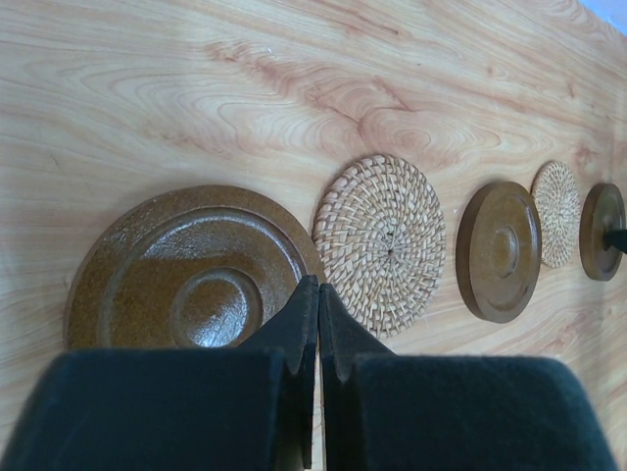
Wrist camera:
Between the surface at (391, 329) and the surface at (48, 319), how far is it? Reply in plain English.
About 0.170 meters apart.
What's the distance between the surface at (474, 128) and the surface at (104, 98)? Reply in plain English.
Roughly 0.240 meters in a straight line.
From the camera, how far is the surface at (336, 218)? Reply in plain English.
About 0.200 meters from the camera.
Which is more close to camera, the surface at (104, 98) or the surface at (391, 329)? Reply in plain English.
The surface at (104, 98) is in front.
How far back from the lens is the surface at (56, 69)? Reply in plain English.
That's 0.129 meters.
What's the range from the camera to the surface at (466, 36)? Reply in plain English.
Roughly 0.267 meters.
